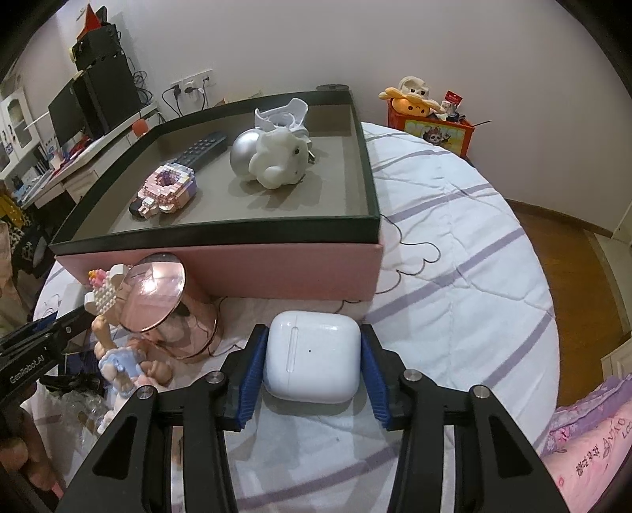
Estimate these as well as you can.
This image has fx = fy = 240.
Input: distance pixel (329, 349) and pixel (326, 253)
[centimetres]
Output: 4.1 cm
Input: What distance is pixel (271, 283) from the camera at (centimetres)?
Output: 12.6 cm
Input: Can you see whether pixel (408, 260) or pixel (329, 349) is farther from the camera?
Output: pixel (408, 260)
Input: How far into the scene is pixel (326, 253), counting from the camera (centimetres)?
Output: 10.5 cm
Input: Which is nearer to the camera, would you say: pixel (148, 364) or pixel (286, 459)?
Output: pixel (286, 459)
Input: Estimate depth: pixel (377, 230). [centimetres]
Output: 9.4 cm
